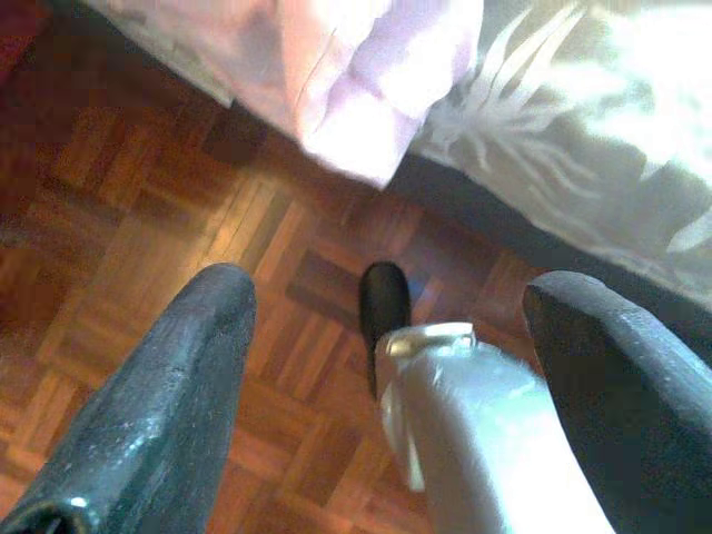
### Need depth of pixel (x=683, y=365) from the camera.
roughly 0.064 m

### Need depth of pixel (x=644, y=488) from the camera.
roughly 0.065 m

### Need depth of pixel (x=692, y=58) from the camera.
roughly 0.219 m

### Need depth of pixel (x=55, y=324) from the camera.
roughly 0.659 m

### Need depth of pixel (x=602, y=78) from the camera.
roughly 0.229 m

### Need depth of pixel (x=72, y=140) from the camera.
roughly 0.650 m

